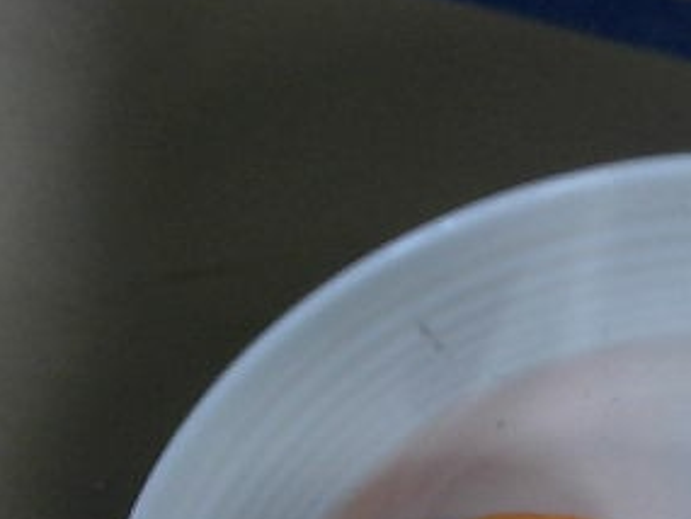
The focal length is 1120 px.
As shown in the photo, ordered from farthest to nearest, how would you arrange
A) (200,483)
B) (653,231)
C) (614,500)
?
(614,500) → (200,483) → (653,231)

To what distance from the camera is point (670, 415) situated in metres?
0.19

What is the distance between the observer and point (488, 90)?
19.4 cm

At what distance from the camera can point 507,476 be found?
8.02 inches

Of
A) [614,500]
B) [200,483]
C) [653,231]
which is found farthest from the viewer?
[614,500]

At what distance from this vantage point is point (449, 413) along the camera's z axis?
0.18 meters

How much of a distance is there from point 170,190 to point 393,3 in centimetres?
5.1

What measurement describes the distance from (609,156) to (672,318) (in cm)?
3.6

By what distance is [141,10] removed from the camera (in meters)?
0.20

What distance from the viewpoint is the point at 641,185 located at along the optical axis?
16.2 centimetres

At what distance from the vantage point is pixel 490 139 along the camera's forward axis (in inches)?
7.75

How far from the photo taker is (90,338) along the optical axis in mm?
216

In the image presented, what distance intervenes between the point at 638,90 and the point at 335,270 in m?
0.06

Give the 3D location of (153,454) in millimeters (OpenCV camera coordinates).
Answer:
(-37, 38, 223)

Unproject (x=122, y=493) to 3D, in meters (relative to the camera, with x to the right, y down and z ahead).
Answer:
(-0.044, 0.047, 0.227)

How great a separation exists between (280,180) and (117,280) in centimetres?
3.6

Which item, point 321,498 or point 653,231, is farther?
point 321,498

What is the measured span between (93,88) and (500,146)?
0.229 feet

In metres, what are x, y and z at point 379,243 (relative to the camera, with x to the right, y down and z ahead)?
(0.006, -0.003, 0.205)

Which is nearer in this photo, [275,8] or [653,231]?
[653,231]

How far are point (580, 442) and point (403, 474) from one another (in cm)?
3.3

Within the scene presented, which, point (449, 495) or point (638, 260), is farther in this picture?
point (449, 495)

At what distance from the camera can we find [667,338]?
177 mm
